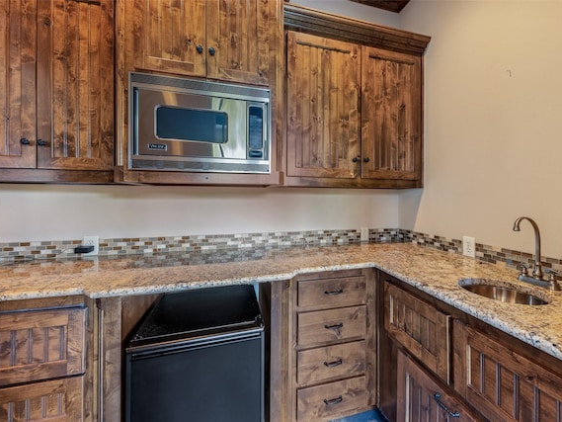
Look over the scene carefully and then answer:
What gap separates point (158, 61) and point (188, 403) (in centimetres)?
166

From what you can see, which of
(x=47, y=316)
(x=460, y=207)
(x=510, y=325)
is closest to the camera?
(x=510, y=325)

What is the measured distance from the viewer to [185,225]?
6.37 ft

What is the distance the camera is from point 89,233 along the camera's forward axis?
5.89 feet

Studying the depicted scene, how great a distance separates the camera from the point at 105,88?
1497mm

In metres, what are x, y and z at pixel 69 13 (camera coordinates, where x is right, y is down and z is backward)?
(-1.08, -1.01, -1.45)

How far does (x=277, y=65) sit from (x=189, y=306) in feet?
4.77

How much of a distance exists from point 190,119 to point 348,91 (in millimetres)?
1062

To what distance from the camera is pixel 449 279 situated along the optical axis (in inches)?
48.5

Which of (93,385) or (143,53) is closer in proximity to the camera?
(93,385)

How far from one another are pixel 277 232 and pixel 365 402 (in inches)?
47.8

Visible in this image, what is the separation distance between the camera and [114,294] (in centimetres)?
116

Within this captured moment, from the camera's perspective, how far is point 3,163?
1.40m

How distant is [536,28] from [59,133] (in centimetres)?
242

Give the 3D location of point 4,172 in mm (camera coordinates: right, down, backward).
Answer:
(-1355, -189, -1409)

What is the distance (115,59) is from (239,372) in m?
1.70

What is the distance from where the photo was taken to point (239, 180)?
5.15 feet

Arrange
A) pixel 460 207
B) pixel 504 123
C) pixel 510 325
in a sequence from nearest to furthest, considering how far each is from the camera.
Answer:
pixel 510 325, pixel 504 123, pixel 460 207

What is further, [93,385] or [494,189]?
[494,189]

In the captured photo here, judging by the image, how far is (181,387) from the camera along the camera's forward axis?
1.22 metres

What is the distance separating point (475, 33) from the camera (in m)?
1.56

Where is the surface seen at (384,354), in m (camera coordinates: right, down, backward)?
(0.60, 0.82, -1.52)

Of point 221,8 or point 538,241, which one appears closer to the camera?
point 538,241
